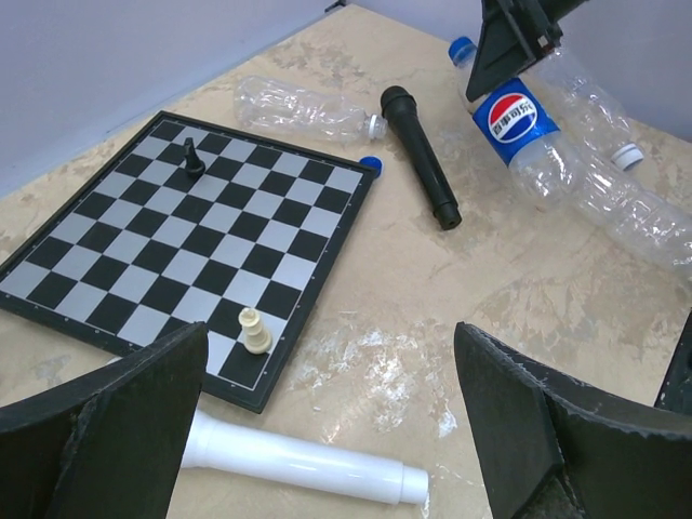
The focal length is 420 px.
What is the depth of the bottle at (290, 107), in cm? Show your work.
Actual span ≈ 20.3 cm
Endpoints: (234, 100), (385, 121)
Span in the image = √((385 − 234)² + (121 − 100)²) = 152 px
Depth = focal length × actual span / span in the image = 420 × 20.3 / 152 = 56.1 cm
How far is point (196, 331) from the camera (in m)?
0.138
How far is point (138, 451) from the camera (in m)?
0.100
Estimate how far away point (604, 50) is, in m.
0.617
